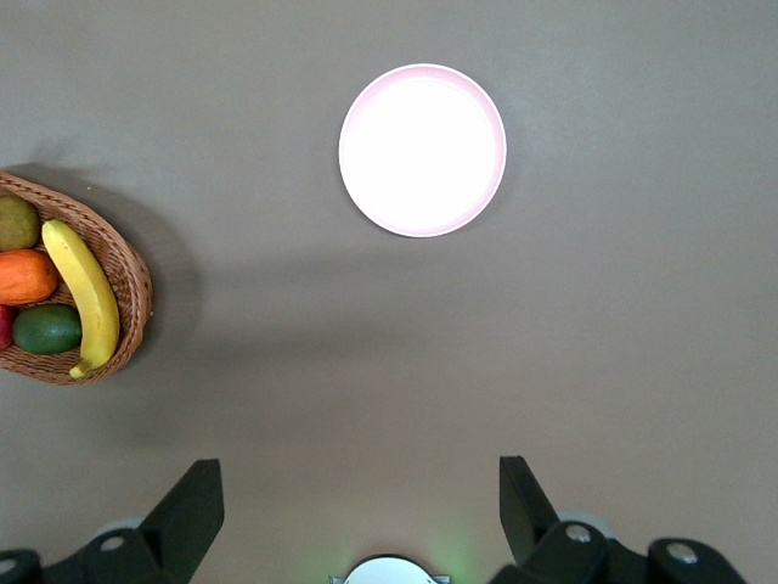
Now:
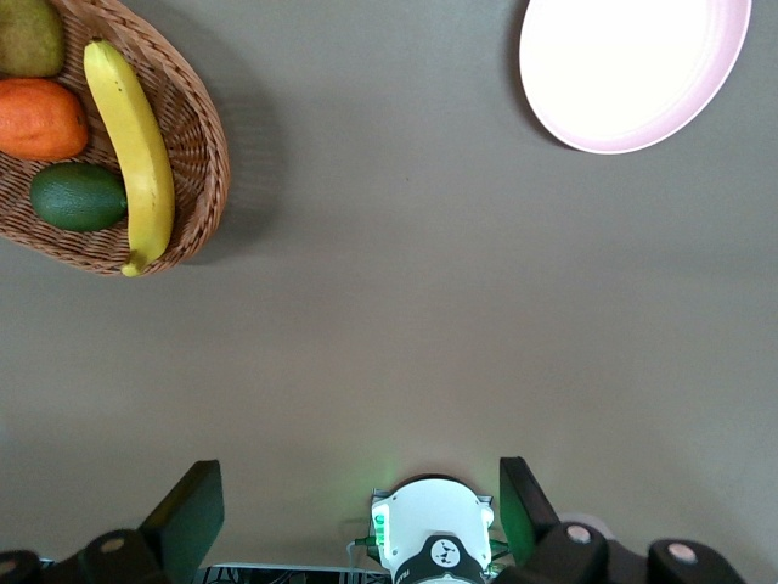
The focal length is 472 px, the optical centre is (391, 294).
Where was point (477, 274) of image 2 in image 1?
[368, 350]
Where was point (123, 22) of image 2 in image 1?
[66, 206]
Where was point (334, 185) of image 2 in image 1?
[239, 293]
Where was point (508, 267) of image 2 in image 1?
[393, 340]
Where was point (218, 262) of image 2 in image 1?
[161, 368]
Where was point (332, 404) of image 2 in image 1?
[274, 487]
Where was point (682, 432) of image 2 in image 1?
[617, 483]
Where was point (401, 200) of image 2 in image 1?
[292, 297]
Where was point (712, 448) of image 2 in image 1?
[657, 497]
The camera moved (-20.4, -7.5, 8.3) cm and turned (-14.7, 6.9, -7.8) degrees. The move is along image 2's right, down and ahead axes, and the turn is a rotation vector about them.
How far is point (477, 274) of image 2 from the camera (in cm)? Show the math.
Match in image 1: (368, 350)
Lens distortion: small
Corrected for the turn = (368, 350) rotated by (14.7, -6.9, 7.8) degrees = (311, 221)
Shift in x = 311 - 477 = -166 px
Pixels from centre = 311 - 391 = -80 px
Depth = (focal length * move right - pixels from centre * move ahead) / shift = (472 * (-20.4) - (-80) * 8.3) / (-166) = (-9628.8 - (-664)) / (-166) = -8964.8 / (-166) = 54.0 cm
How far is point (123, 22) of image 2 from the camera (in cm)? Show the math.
Match in image 1: (66, 206)
Lens distortion: small
Corrected for the turn = (66, 206) rotated by (14.7, -6.9, 7.8) degrees = (-40, -5)
Shift in x = -40 - 123 = -163 px
Pixels from centre = -40 - 391 = -431 px
Depth = (focal length * move right - pixels from centre * move ahead) / shift = (472 * (-20.4) - (-431) * 8.3) / (-163) = (-9628.8 - (-3577.3)) / (-163) = -6051.5 / (-163) = 37.1 cm
